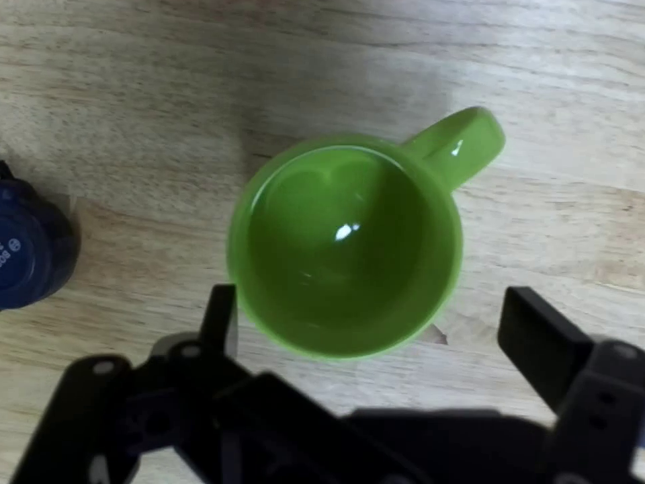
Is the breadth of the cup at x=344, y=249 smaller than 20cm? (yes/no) Yes
